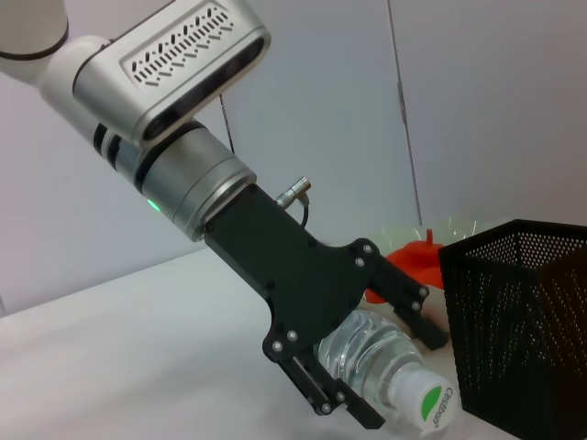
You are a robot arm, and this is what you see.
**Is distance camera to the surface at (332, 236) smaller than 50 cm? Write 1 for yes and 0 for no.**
0

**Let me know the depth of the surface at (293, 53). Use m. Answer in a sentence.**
The surface at (293, 53) sits 0.761 m from the camera.

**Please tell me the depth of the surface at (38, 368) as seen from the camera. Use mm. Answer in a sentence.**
From the lens, the surface at (38, 368) is about 569 mm away.

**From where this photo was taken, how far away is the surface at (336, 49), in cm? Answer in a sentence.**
The camera sees the surface at (336, 49) at a depth of 69.1 cm.

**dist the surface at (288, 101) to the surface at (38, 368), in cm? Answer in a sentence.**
The Euclidean distance from the surface at (288, 101) to the surface at (38, 368) measures 46.7 cm.

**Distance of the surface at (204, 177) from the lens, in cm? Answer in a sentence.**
Seen from the camera, the surface at (204, 177) lies at a depth of 29.2 cm.

